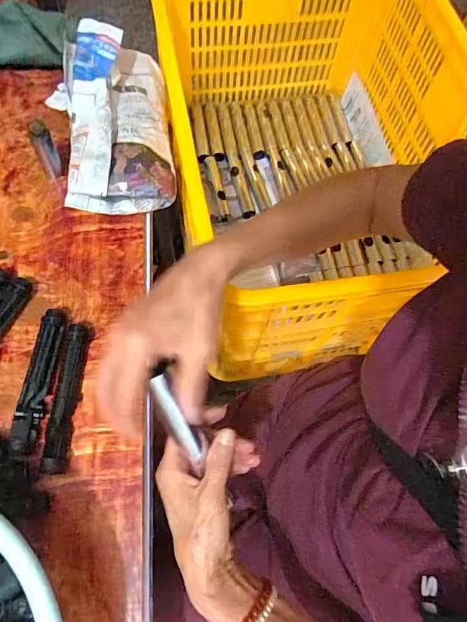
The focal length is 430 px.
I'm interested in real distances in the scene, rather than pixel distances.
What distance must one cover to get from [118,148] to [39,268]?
171 mm

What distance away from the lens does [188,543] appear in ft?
1.060

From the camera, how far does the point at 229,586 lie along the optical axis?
328 millimetres

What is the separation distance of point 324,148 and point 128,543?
0.937 metres

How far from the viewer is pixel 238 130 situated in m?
0.981

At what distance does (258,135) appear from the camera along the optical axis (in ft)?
3.294

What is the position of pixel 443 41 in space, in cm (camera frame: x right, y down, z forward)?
(31.1, -40.0, 64.2)

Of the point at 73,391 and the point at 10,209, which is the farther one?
the point at 10,209

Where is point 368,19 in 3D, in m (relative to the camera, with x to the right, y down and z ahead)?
(0.252, -0.547, 0.809)

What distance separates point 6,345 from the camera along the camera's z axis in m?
0.456

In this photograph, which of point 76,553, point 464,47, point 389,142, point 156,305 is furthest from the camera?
point 389,142

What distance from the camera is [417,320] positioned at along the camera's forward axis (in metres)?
0.291

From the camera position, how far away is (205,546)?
324mm

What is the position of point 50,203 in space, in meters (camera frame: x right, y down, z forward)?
(-0.232, -0.136, 0.542)

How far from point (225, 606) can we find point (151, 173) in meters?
0.436

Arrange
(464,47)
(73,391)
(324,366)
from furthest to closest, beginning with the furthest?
(464,47), (324,366), (73,391)

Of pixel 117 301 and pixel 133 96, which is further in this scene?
pixel 133 96

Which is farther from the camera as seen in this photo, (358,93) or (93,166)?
(358,93)

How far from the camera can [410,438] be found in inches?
10.57

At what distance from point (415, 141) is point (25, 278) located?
649mm

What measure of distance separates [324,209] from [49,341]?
30.1 centimetres

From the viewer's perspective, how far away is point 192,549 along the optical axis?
322mm

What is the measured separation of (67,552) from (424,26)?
841 mm
